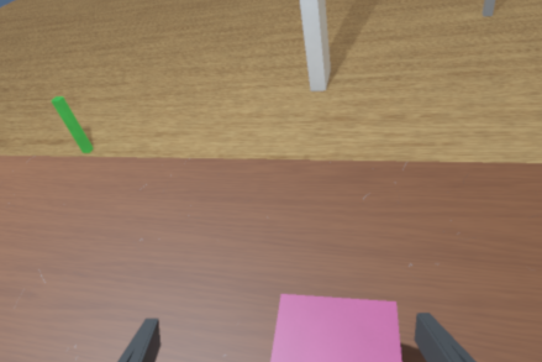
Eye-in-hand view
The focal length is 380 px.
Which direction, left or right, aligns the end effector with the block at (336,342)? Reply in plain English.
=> To grasp the block at (336,342), the jaws have to slide right.
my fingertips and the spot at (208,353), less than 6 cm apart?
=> nope
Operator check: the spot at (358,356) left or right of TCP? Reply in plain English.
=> The lateral correction needed for the spot at (358,356) is to the right.
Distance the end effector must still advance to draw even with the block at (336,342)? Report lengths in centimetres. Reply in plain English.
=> In the pointing direction, the distance still to close between the jaws and the block at (336,342) is 3.0 cm.
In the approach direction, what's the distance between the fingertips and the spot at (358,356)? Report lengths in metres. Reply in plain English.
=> The forward distance from the fingertips along the tool axis to the spot at (358,356) is 0.024 m.
